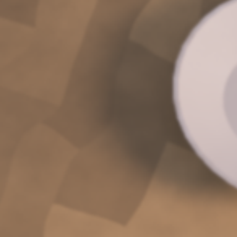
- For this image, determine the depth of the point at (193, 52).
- 43.2 cm
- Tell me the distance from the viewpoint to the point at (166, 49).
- 45.6 cm
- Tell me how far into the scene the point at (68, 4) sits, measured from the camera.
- 47.2 cm
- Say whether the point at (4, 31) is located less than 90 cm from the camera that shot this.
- yes
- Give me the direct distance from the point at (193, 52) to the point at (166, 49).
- 2.9 cm
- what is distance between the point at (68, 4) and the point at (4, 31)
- 5.1 cm
